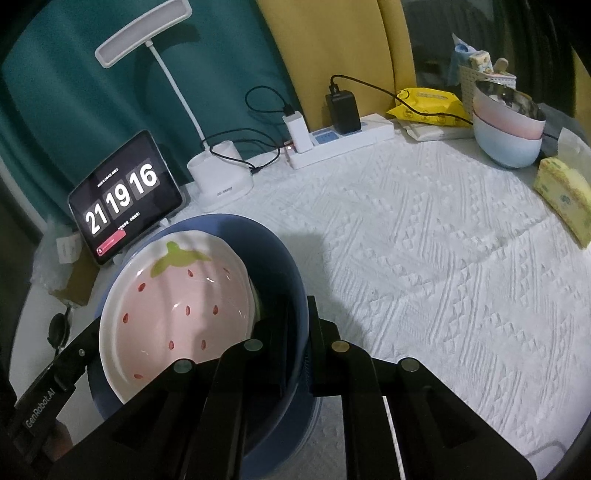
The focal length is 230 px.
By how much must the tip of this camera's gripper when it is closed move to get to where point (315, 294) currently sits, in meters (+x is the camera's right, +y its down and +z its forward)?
(0.020, 0.012, 0.076)

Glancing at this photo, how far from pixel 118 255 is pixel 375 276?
0.447 metres

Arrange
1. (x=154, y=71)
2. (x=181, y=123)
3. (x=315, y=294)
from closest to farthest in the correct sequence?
(x=315, y=294), (x=154, y=71), (x=181, y=123)

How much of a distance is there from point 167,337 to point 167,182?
308mm

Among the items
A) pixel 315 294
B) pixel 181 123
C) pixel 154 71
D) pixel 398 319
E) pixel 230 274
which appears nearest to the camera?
pixel 230 274

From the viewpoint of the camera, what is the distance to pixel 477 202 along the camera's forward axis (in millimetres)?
197

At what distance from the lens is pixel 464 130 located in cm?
26.0

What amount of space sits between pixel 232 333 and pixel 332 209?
185mm

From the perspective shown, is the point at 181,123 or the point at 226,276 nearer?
the point at 226,276

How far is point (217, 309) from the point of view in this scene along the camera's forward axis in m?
0.154

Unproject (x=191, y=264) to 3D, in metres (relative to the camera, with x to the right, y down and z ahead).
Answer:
(-0.072, 0.017, 0.151)

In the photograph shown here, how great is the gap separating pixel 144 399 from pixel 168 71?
0.388 metres

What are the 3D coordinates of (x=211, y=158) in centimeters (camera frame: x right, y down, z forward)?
(-13.2, -13.4, 33.9)

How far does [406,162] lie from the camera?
28.1 centimetres

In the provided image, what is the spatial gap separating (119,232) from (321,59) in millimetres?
474

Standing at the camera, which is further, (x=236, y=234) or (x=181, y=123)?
(x=181, y=123)

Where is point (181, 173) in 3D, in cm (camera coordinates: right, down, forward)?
(-24.0, -14.7, 43.8)

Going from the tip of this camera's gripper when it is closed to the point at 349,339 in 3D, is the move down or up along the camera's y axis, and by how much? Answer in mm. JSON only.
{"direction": "down", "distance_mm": 42}

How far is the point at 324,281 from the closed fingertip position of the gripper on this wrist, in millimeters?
87

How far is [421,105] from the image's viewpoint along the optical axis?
0.889 ft

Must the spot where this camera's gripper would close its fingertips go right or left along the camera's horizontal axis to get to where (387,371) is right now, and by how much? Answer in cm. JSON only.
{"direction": "right", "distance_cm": 3.3}

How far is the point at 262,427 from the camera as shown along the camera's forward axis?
0.217ft

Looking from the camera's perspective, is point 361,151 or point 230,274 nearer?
point 230,274

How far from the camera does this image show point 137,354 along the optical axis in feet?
0.394

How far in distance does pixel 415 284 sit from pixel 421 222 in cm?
7.4

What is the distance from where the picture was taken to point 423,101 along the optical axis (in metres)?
0.270

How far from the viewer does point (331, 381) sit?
65mm
